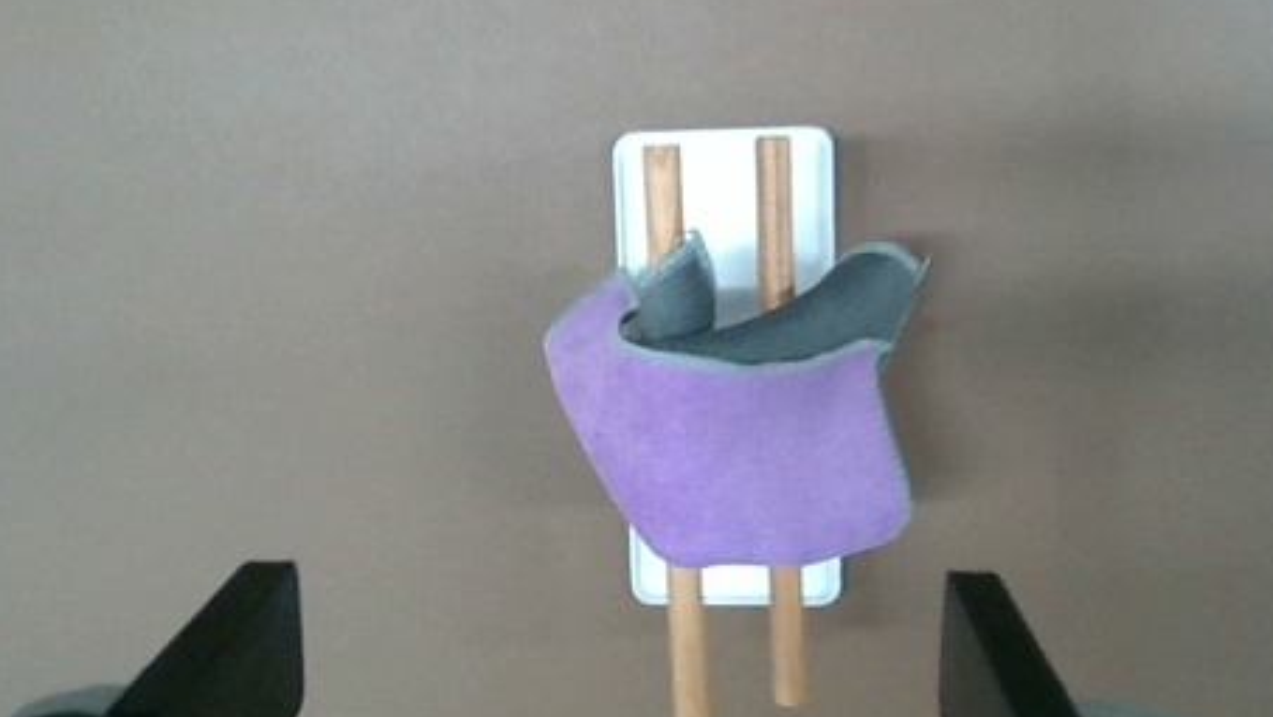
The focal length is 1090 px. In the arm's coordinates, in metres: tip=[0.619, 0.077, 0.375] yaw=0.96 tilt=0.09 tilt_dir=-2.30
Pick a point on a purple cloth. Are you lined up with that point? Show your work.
Purple cloth: at (732, 462)
Going straight down, the gripper lands at: (726, 333)
Gap right in the picture ≈ 0.002 m
Gap up in the picture ≈ -0.050 m
Picture right, in the arm's axes = (cos(yaw), sin(yaw)) = (cos(0.96), sin(0.96)) = (0.574, 0.819)
Picture up, in the arm's axes = (-sin(yaw), cos(yaw)) = (-0.819, 0.574)
Move = gap right * picture right + gap up * picture up = 0.002 * (0.574, 0.819) + (-0.050) * (-0.819, 0.574) = (0.042, -0.027) m
Goal = tip + move = (0.619, 0.077) + (0.042, -0.027) = (0.661, 0.050) m
Distance to move = sqrt(0.042^2 + (-0.027)^2) = 0.050 m
Lined up (within 0.02 m)? 0.050 >= 0.02, so no
